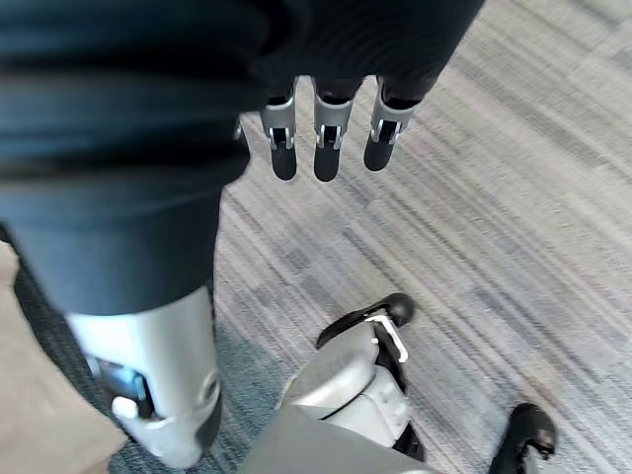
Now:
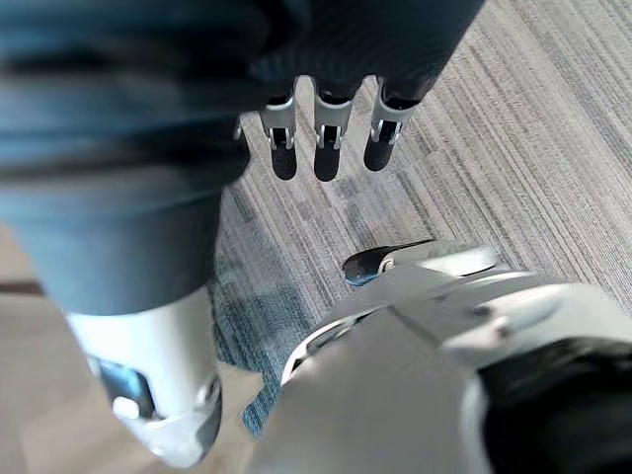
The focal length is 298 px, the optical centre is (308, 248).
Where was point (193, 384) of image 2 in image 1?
on the gripper
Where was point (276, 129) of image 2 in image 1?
on the gripper
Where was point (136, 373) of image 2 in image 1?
on the gripper
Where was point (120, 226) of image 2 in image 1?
on the gripper
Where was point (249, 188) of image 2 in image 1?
hidden
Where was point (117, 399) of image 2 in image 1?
on the gripper
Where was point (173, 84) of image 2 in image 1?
on the gripper
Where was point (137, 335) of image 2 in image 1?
on the gripper
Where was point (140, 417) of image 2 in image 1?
on the gripper
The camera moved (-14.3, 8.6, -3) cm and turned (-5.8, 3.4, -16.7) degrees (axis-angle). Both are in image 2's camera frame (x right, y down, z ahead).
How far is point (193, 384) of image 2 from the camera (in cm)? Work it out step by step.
Same point in image 1: it moves with the camera, so can't triangulate
Depth by eye ≈ 8.1 cm
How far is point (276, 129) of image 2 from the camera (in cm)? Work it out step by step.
Same point in image 1: it moves with the camera, so can't triangulate
Depth by eye ≈ 16.1 cm
